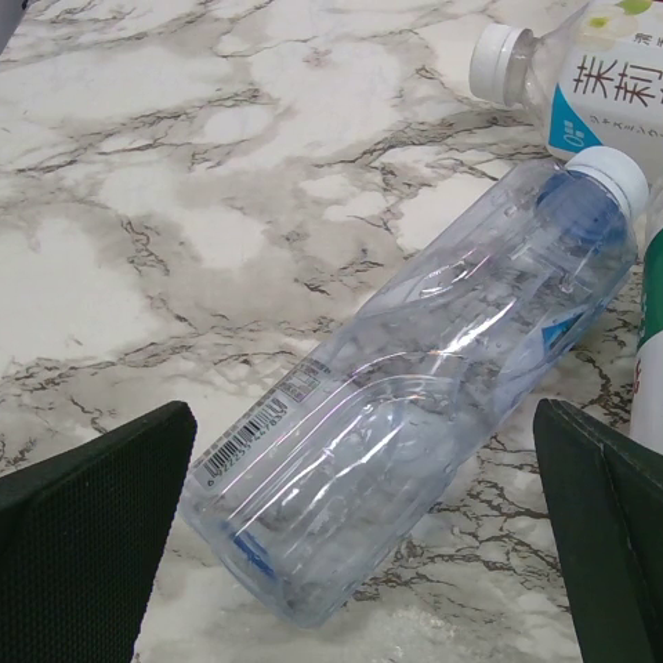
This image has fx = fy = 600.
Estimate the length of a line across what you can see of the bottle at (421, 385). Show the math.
Actual span ≈ 17.7 cm
Opposite edges: (230, 569), (642, 174)
Span in pixels = √((642 - 230)² + (569 - 174)²) = 571 px
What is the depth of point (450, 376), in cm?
17.3
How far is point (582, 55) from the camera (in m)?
0.212
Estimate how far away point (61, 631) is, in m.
0.090
